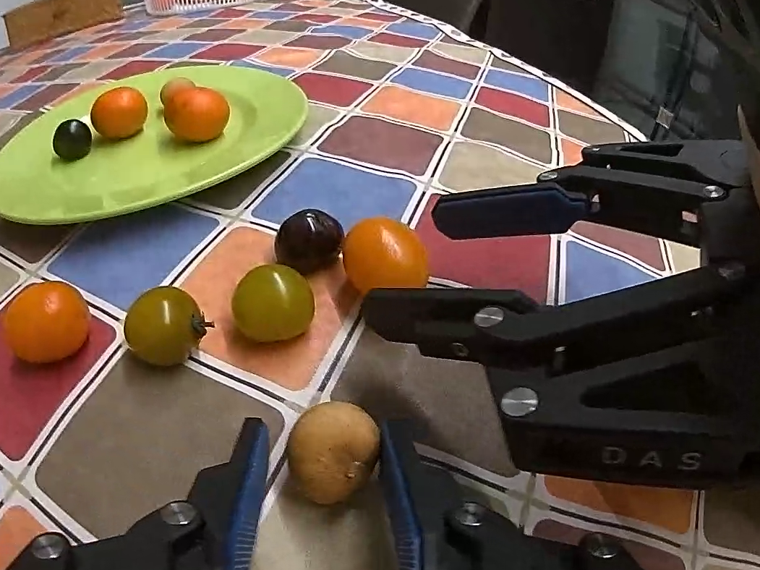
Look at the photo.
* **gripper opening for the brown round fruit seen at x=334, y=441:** 23 millimeters.
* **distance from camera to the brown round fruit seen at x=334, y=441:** 110 millimeters.
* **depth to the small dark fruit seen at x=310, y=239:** 171 millimeters.
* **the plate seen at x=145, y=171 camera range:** 233 millimeters.
